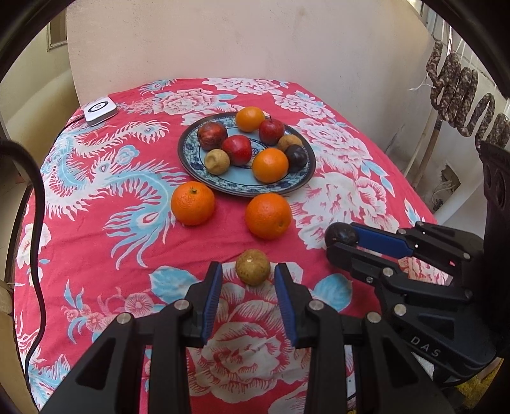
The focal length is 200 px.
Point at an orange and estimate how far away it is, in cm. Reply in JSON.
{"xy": [268, 216], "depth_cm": 13.4}
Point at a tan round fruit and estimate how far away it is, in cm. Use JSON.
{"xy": [252, 265], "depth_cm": 12.0}
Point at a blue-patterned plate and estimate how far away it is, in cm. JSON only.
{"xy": [238, 182], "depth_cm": 18.0}
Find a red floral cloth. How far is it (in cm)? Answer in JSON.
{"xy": [115, 252], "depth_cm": 12.9}
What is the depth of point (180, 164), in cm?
18.9
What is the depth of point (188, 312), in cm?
7.3
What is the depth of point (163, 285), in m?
0.122
